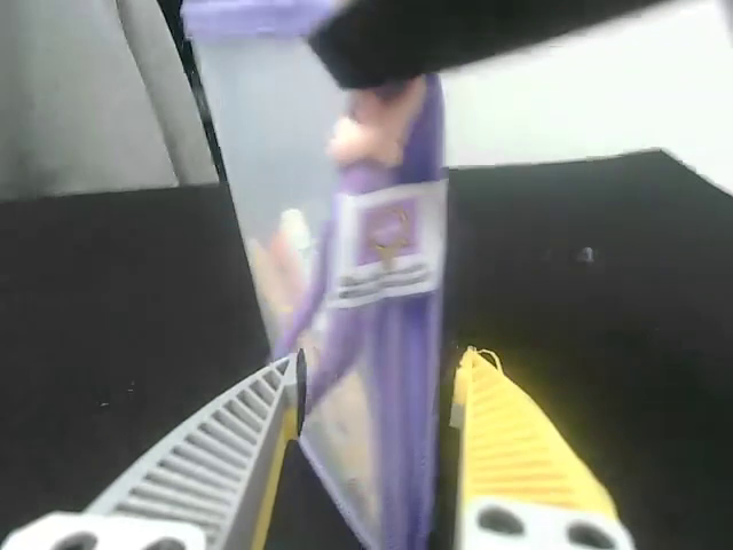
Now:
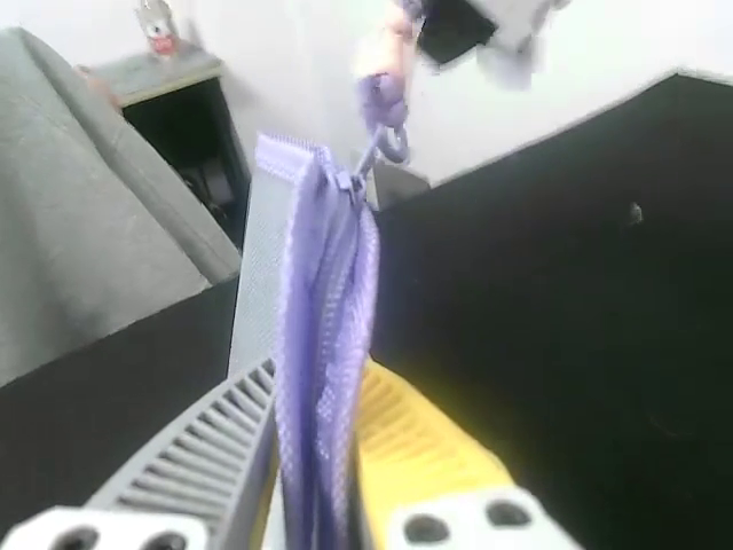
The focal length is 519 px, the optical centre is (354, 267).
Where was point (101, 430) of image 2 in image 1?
[42, 325]
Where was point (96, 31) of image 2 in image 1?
out of view
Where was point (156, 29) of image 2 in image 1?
out of view
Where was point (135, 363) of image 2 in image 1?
[88, 275]
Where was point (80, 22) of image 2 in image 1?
out of view
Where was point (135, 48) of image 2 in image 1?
out of view
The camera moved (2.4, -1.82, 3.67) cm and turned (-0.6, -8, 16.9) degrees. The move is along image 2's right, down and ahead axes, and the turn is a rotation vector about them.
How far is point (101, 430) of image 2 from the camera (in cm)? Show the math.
In image 1: (42, 325)
Lens distortion: small
Without the rotation = (42, 325) rotated by (0.6, 8, -16.9) degrees = (160, 388)
Shift in x = 160 - 101 = 59 px
Pixels from centre = 160 - 354 = -194 px
Depth = (focal length * move right - pixels from centre * move ahead) / shift = (519 * 2.4 - (-194) * 3.67) / 59 = (1245.6 - (-711.98)) / 59 = 1957.58 / 59 = 33.2 cm
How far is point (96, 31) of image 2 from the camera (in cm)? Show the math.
In image 1: out of view, so can't triangulate
Depth by eye ≈ 148.6 cm
